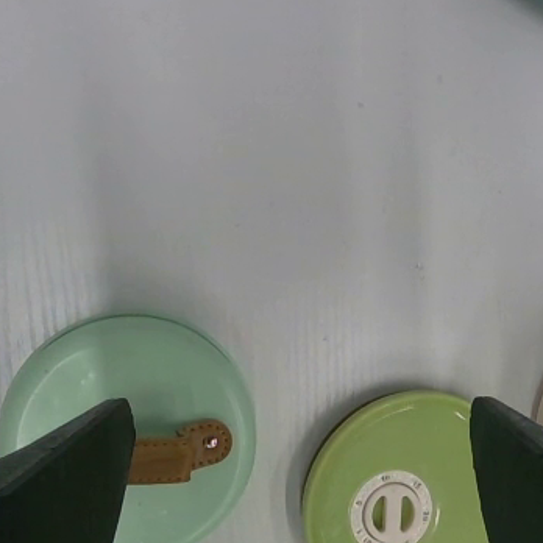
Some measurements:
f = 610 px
(1) What is the Euclidean distance from the gripper fingertips to the brown handle at pixel [161, 457] in millimetres?
Solution: 111 mm
(2) The gripper tips — how far from the lime-green round lid at pixel [389, 504] in millimetres?
Solution: 166 mm
